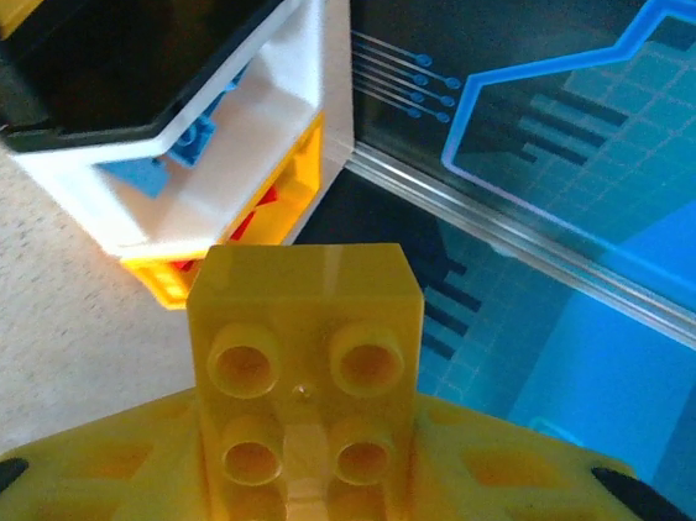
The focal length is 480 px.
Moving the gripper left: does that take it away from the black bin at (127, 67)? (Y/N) N
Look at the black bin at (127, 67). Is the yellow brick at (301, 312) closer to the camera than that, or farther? Closer
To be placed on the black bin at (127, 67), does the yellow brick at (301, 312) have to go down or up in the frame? Up
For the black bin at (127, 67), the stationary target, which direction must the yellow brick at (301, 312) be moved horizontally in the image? Left
